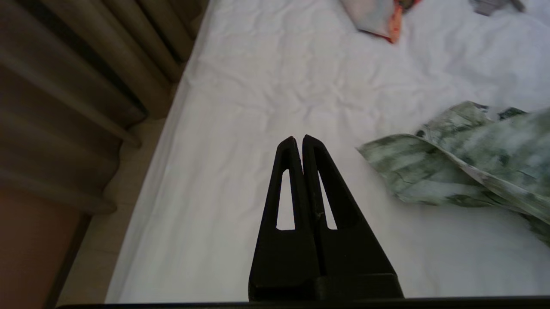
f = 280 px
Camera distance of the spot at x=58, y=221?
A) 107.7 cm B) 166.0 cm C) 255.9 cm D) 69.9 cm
A)
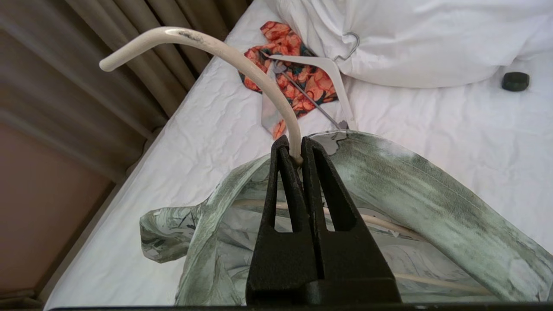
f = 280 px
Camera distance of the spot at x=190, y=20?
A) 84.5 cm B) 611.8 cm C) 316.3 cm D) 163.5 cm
D)
